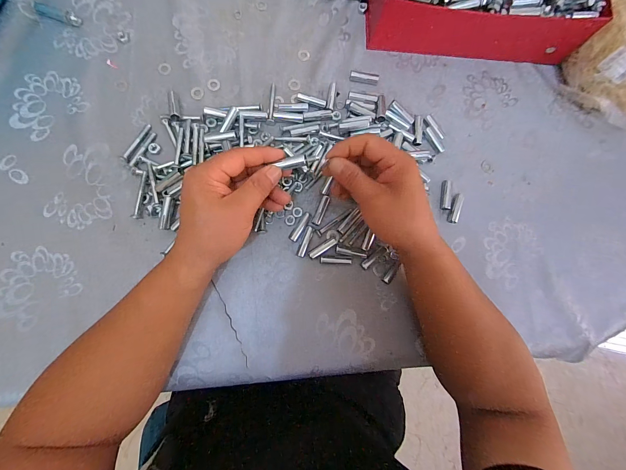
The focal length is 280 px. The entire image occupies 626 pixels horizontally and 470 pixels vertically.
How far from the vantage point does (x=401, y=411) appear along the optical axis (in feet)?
1.781

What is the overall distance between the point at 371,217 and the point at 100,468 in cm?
33.8

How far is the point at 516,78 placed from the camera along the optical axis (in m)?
0.421

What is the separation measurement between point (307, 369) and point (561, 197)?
0.424 meters

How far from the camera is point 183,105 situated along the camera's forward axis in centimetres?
35.6

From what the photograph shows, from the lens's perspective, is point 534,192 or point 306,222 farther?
point 534,192

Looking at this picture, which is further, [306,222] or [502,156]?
[502,156]

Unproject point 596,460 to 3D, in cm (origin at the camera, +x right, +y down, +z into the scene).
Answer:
(122.1, 97.0, 120.8)

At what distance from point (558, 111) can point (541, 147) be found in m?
0.067

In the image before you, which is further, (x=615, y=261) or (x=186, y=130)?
(x=615, y=261)

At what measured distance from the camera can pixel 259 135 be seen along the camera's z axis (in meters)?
0.361

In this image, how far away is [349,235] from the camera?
357mm

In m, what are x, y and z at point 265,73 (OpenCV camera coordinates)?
(-0.064, -0.218, 0.378)

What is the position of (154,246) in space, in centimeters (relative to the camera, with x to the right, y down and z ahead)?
(-19.0, 1.4, 33.6)

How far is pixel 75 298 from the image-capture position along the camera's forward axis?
0.318 m

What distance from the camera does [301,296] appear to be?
34.4 centimetres

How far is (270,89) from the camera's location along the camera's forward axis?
373 millimetres

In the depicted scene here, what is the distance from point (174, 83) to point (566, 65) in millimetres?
548

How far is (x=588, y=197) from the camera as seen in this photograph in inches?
15.86

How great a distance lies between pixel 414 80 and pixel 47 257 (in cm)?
51.7

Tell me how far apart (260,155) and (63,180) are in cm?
25.3
